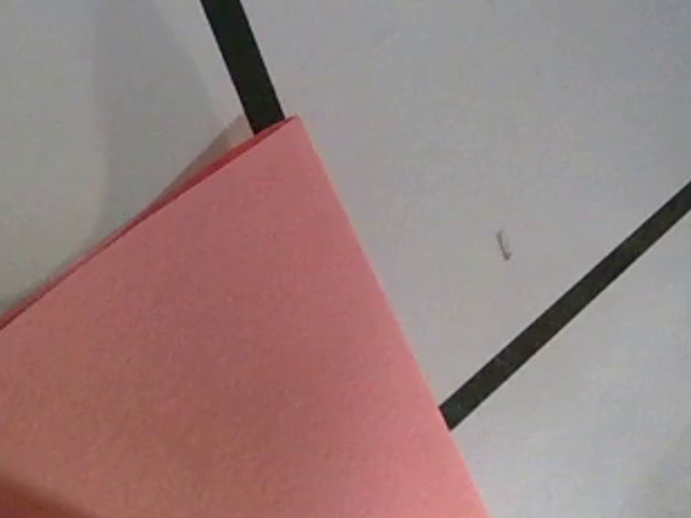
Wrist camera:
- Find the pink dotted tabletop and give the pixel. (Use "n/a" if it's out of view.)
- n/a
- What distance is the white tabletop near x=577, y=10 from the camera at? Report lengths in cm. (Use "n/a" if it's out of view.)
- 11.2 centimetres
- How far from the camera would you say the spot at pixel x=212, y=214 is? Report lengths in cm.
- 7.9 centimetres
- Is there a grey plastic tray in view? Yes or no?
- No
- Given 20 centimetres, is the spot at pixel x=122, y=301 nearer the camera than that? Yes or no?
- Yes
